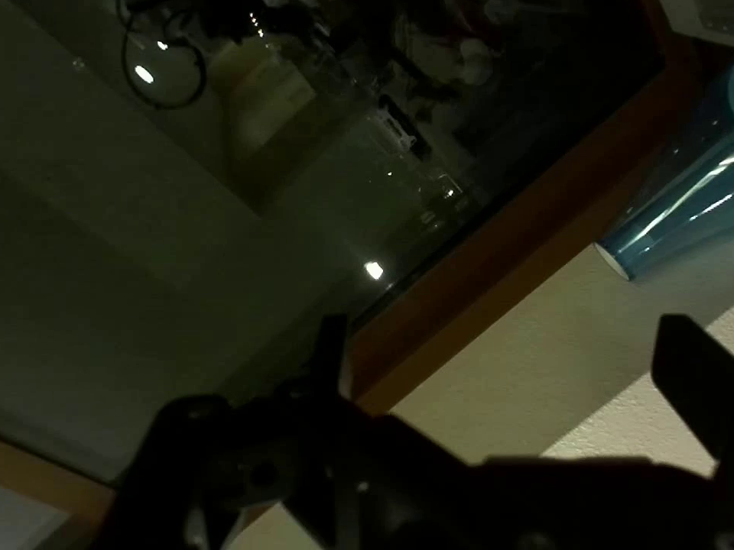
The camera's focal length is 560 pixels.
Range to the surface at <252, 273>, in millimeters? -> 722 mm
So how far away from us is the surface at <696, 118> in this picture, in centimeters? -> 47.7 cm
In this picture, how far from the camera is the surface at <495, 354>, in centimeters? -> 53.9 cm
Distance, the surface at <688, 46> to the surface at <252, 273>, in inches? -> 21.0 in
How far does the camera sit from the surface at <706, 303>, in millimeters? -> 441 mm
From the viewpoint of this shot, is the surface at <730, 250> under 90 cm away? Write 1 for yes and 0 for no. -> 1
